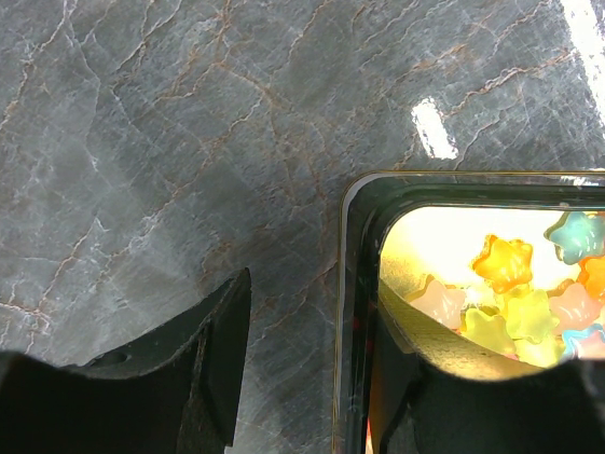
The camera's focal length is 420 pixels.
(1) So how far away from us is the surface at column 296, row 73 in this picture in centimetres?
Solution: about 14.2cm
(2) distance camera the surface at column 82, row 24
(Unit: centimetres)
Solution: about 13.5cm
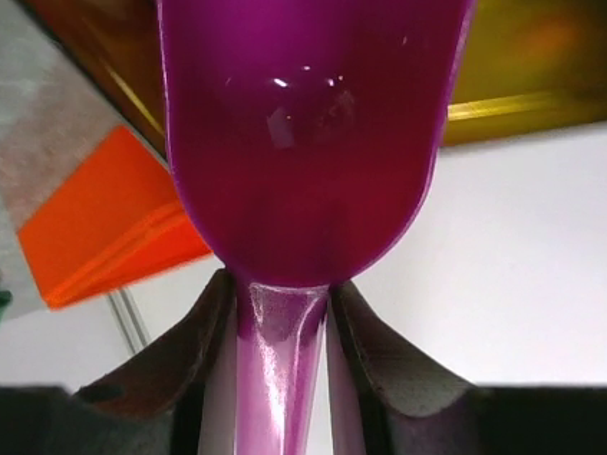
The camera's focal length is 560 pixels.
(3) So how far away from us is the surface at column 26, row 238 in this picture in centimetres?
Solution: about 37.9cm
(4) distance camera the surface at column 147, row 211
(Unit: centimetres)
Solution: about 29.0cm
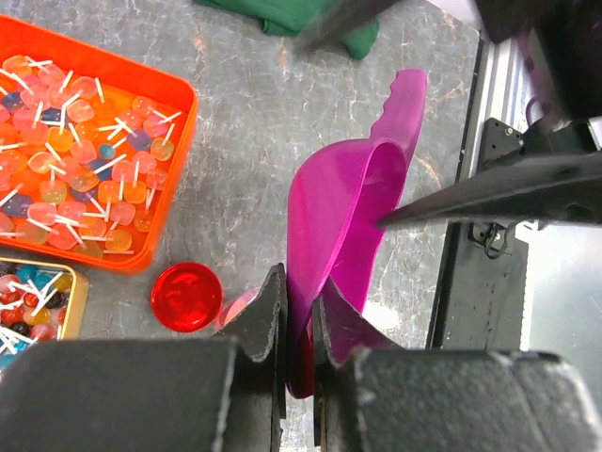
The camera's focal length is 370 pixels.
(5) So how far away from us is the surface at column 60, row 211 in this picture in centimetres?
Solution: about 32.8cm
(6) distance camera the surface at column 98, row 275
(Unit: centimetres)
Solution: about 33.5cm
